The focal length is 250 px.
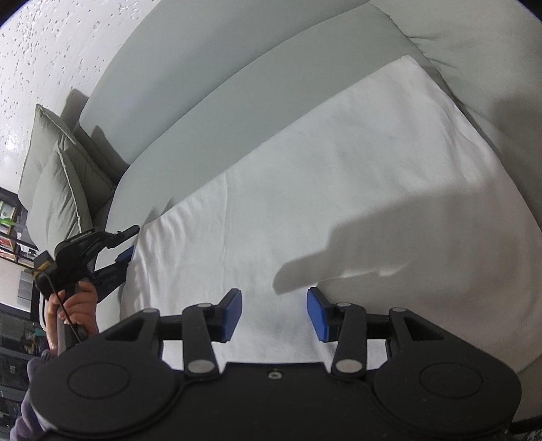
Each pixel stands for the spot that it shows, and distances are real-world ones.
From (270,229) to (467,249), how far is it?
14.8 cm

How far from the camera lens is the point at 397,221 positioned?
144mm

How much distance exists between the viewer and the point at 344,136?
7.79 inches

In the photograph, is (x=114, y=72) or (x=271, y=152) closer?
(x=271, y=152)

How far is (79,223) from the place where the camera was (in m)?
0.545

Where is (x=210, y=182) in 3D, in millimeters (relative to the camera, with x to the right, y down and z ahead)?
(-80, -66, 296)

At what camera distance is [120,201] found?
55.0cm

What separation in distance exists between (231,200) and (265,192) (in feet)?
0.154

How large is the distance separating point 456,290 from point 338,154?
13.7 cm

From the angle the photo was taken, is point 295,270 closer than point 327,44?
Yes

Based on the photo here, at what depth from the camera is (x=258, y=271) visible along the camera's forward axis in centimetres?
19.7

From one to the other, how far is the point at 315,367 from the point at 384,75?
0.244 m

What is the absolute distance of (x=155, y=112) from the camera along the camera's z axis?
0.503 m

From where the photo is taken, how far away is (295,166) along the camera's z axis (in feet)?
0.721

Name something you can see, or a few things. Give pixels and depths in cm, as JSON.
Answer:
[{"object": "sofa seat", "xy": [209, 112], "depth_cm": 38.2}, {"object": "white garment", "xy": [338, 189], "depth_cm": 18.2}]

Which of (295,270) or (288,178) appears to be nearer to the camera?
(295,270)

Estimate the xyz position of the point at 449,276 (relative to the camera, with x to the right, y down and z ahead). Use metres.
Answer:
(0.092, 0.021, 0.113)

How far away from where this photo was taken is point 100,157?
64.1cm
